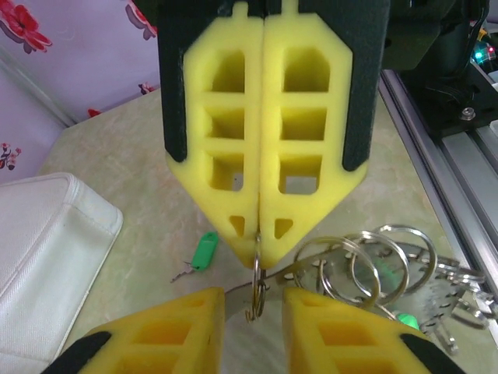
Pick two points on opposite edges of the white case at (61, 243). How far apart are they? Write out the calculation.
True span ≈ 21.1 cm
Edges: (61, 173), (61, 348)
Apparent span = 348 - 173 = 175 px
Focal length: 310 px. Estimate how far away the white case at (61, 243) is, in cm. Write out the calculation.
Depth = focal length × true span / apparent span = 310 × 21.1 / 175 = 37.4 cm
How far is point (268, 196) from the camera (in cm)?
7.7
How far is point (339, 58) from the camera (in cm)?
6.6
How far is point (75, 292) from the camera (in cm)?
35.8
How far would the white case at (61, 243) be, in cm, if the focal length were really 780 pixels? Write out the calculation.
Depth = focal length × true span / apparent span = 780 × 21.1 / 175 = 94.0 cm
